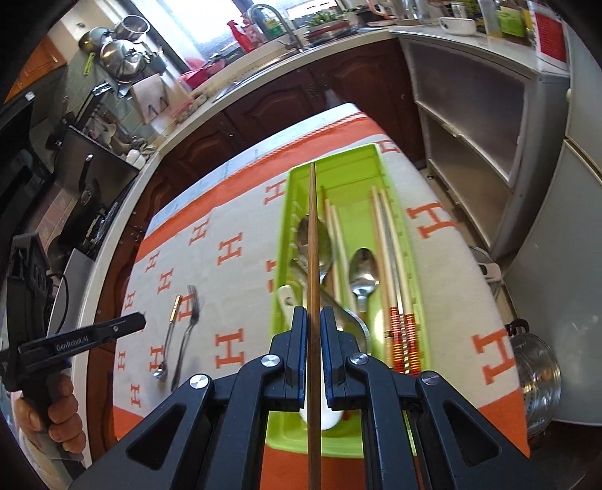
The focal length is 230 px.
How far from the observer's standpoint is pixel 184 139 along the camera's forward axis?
779 mm

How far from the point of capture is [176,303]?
0.326 metres

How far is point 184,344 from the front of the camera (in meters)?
0.277

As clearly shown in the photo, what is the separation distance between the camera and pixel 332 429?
15.4 centimetres

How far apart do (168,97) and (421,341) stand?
1.516 meters

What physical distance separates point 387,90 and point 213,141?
759 mm

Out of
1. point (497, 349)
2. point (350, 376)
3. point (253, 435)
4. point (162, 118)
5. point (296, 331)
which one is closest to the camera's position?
point (253, 435)

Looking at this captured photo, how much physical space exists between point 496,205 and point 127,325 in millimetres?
864

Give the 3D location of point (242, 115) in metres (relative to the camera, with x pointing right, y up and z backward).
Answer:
(-0.274, 0.566, -0.760)

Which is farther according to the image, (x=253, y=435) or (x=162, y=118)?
(x=162, y=118)

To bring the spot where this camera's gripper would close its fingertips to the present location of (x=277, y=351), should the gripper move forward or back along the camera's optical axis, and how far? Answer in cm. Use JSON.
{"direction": "back", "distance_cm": 4.4}

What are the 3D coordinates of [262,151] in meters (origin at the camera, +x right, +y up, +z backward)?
(-0.110, 0.237, -0.466)

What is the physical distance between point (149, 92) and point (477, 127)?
1391 mm

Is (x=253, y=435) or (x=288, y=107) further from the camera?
(x=288, y=107)

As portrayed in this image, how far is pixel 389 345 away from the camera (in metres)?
0.171

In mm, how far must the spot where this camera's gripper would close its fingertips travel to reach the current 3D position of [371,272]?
97

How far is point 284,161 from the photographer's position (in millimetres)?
394

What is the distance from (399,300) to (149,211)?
88.8 centimetres

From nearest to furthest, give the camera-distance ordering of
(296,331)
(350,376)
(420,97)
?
(350,376)
(296,331)
(420,97)

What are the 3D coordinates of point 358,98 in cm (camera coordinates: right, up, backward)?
(19.0, 64.2, -75.6)

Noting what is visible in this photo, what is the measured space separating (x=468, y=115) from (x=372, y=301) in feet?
2.113

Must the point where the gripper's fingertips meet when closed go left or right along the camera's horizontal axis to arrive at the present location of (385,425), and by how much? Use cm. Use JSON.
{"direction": "right", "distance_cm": 1.8}

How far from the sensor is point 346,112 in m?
0.418

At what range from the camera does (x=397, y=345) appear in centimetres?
16.8

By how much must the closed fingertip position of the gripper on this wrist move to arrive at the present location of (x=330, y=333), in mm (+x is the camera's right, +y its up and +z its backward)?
(7, 4, 34)

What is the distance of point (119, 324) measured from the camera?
15.5 cm

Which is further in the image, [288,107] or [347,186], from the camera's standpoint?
[288,107]
